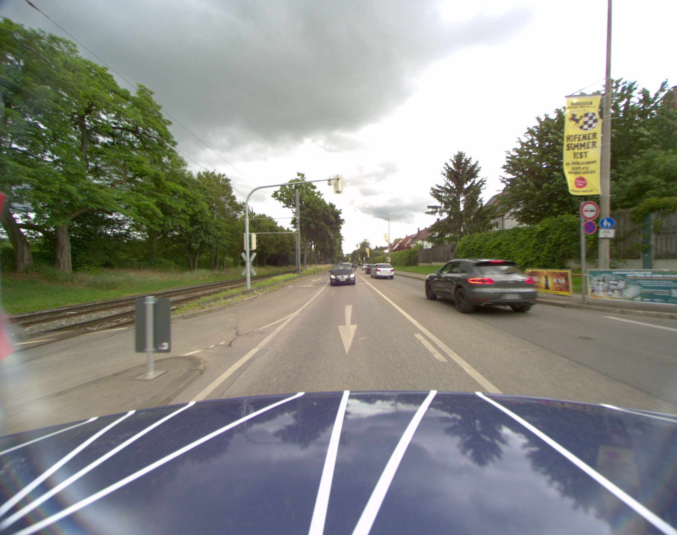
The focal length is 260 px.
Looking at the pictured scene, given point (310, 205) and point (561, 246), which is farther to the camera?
point (310, 205)

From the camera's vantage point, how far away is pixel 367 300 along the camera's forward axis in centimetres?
1097

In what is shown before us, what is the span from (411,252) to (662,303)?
125ft

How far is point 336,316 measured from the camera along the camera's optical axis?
8.01 m

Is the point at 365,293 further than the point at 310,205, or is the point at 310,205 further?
the point at 310,205

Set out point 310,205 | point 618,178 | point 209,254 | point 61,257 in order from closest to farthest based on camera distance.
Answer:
point 618,178 → point 61,257 → point 310,205 → point 209,254

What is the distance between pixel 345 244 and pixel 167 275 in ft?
165

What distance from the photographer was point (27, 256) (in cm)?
1673

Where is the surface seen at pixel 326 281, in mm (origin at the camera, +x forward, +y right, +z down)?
(23160, -1052, 1258)

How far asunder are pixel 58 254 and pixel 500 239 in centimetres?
3020

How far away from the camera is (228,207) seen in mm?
38582

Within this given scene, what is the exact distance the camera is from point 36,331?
8461mm

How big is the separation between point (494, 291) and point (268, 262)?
250 feet

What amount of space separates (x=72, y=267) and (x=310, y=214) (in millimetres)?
23590

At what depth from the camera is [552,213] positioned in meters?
16.0

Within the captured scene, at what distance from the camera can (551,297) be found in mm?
5287

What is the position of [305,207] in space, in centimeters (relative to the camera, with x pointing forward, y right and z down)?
(3973, -506, -935)

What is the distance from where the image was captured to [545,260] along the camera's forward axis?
1387 centimetres

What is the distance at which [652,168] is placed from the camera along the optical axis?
38.6 ft

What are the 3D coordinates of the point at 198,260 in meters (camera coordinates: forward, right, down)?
(30.86, -16.46, -0.90)

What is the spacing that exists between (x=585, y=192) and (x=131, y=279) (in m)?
26.0

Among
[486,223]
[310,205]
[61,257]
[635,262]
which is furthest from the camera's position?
[310,205]

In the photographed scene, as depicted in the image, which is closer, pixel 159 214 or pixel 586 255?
pixel 586 255
